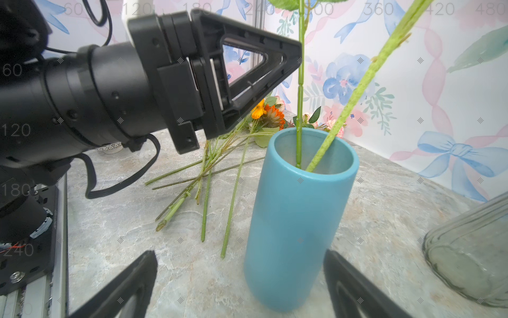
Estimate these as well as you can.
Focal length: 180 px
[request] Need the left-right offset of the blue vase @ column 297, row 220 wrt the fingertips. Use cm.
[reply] 4.7 cm right, more or less.
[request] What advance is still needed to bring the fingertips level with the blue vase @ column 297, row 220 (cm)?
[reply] 4.4 cm forward.
